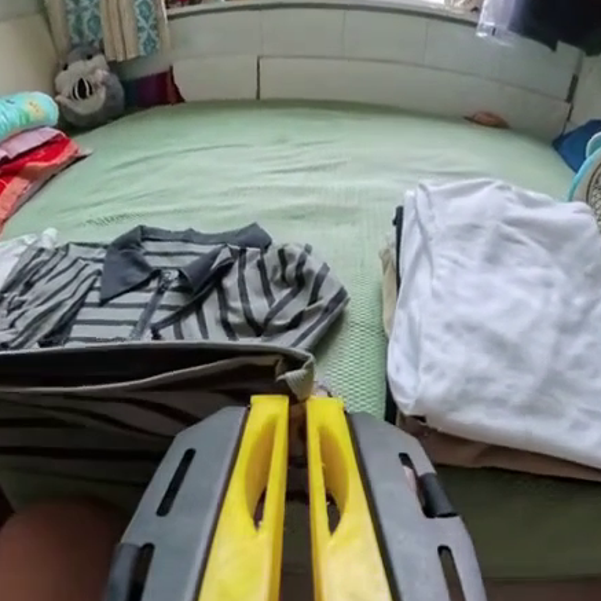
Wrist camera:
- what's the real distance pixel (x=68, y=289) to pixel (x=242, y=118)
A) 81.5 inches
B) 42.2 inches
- B
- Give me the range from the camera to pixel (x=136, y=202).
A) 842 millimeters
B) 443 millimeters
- A
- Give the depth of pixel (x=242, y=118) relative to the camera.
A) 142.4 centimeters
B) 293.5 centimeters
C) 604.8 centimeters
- A
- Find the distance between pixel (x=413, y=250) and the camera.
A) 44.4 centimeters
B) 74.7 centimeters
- A
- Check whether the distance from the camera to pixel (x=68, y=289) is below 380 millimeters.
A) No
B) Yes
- A
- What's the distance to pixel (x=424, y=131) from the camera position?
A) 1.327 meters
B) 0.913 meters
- A
